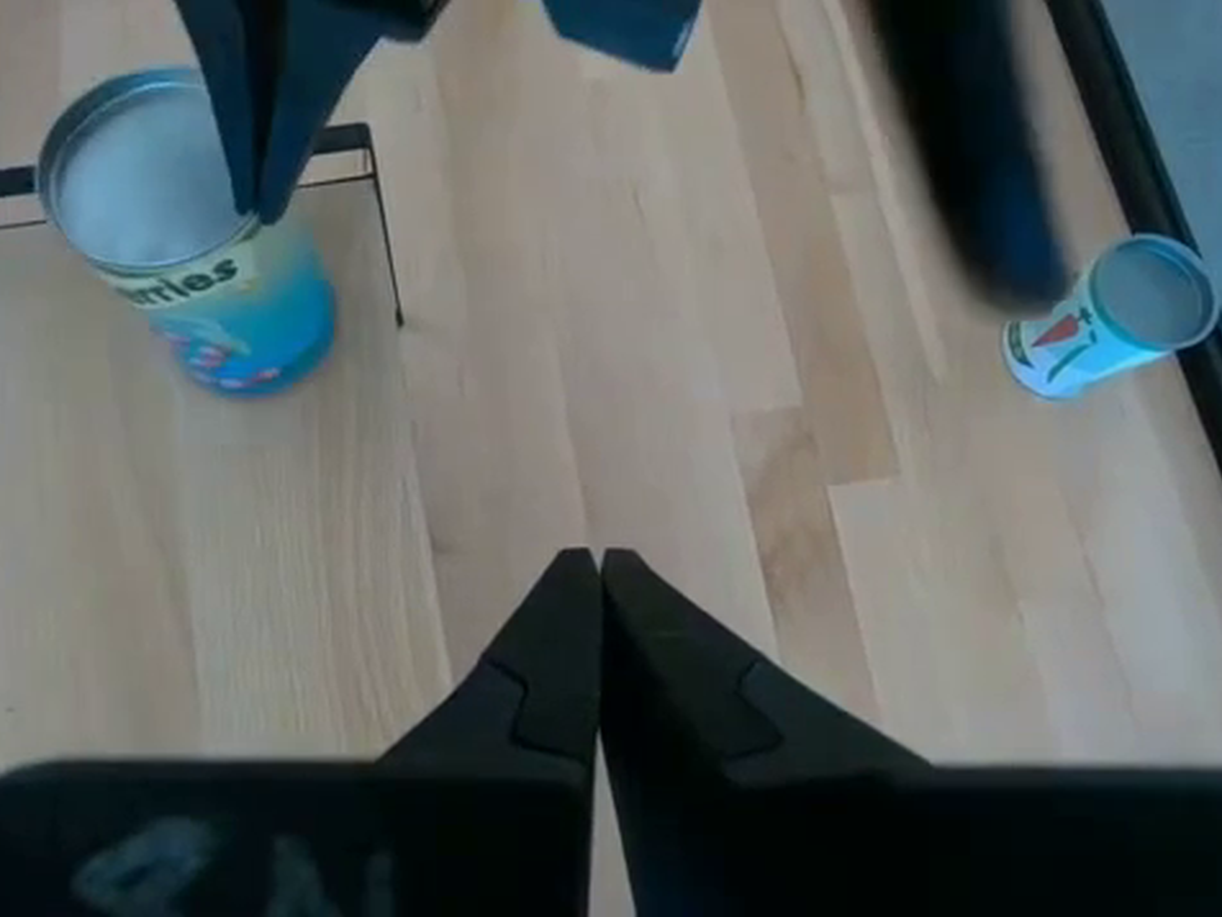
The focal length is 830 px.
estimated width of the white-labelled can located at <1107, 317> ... 0.055 m
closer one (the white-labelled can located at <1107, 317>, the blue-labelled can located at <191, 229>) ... the blue-labelled can
